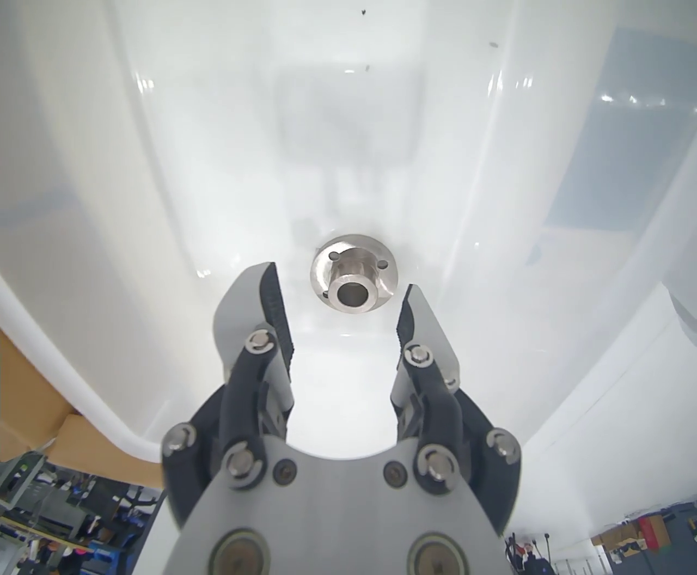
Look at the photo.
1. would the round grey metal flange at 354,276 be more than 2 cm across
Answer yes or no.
yes
